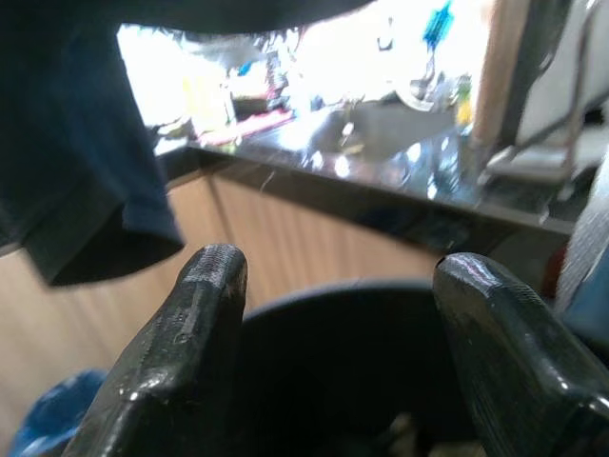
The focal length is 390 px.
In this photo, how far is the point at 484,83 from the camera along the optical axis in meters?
0.432

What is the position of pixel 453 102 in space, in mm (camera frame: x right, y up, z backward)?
(346, 298, -920)

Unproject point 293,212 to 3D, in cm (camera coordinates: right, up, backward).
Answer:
(-3.3, 3.3, -88.0)

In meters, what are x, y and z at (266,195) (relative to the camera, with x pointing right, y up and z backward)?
(-0.099, 0.077, -0.940)

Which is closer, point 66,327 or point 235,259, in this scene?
point 235,259

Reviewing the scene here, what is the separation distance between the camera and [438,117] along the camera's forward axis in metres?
0.899

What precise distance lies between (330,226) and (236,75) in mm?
919

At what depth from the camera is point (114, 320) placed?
3.708 ft

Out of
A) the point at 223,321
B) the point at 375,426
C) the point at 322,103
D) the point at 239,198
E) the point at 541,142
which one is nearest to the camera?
the point at 223,321

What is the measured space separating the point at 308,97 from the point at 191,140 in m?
0.408

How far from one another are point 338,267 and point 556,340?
75.5 centimetres

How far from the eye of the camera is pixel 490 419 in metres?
0.075

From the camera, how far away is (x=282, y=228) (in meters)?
0.934

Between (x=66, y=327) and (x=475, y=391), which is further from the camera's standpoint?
(x=66, y=327)

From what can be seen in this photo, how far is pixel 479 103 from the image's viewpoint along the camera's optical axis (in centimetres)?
45.4

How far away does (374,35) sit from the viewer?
3.680 ft

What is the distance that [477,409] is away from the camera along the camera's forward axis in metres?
0.081

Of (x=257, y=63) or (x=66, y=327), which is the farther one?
(x=257, y=63)

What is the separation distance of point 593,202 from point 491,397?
31.7cm

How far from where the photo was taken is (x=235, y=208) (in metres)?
1.089

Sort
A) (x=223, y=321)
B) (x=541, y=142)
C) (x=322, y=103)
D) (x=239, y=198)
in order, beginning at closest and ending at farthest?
(x=223, y=321), (x=541, y=142), (x=239, y=198), (x=322, y=103)

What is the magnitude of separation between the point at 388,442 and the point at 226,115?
4.097ft

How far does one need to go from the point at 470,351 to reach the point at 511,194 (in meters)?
0.469
